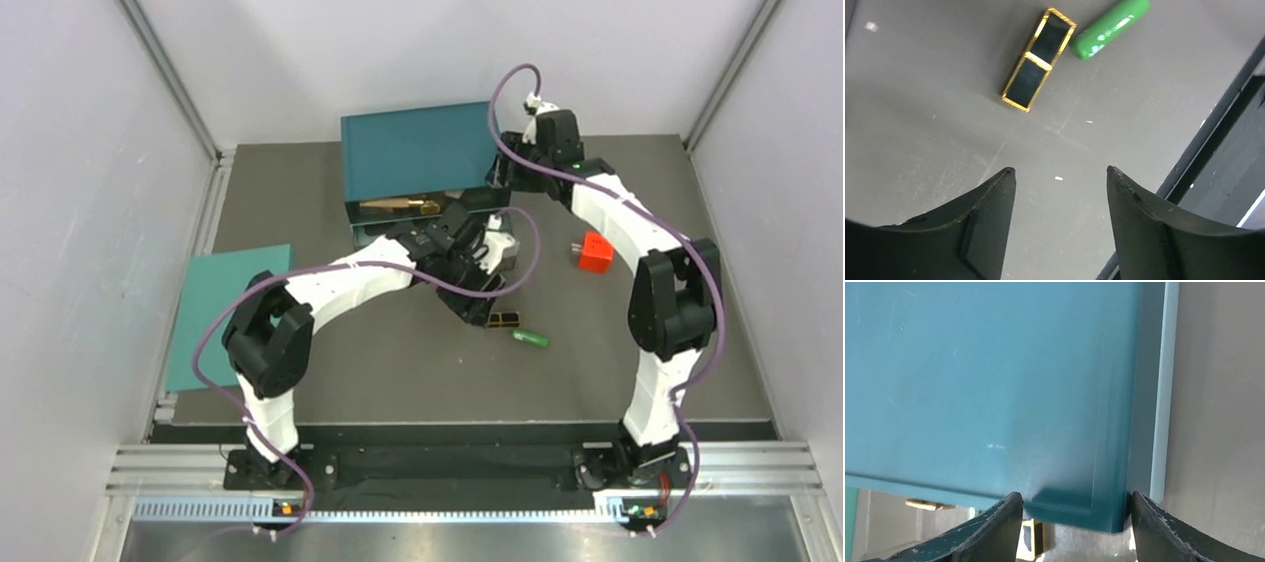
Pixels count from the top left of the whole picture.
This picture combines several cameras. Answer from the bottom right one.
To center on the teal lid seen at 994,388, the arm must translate left.
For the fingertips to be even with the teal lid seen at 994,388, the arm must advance 55 millimetres.
